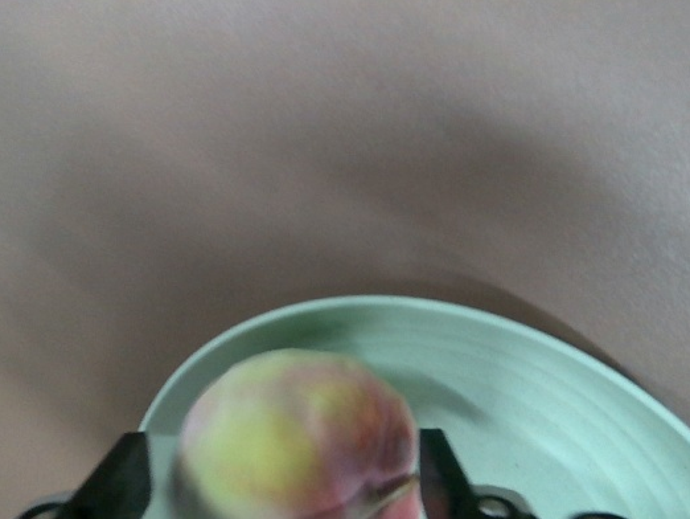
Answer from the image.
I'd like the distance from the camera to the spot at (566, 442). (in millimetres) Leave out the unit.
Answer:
162
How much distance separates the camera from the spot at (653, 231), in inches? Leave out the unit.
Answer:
6
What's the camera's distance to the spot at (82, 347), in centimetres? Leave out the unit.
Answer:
23
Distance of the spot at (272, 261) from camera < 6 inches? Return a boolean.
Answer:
false
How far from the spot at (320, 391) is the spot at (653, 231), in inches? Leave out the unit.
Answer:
4
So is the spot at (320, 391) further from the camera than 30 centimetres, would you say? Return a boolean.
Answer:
false
